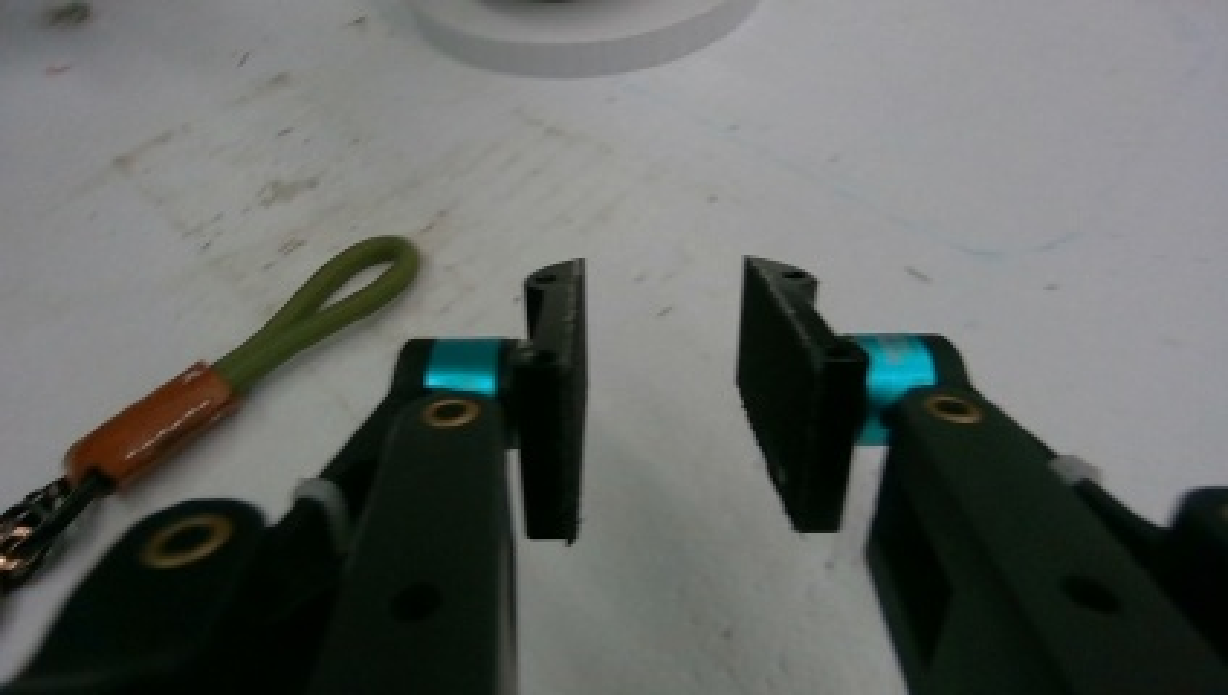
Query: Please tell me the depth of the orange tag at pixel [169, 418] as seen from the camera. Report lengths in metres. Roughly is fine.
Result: Around 0.16 m.
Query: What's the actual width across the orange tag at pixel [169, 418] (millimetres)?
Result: I'd estimate 15 mm.
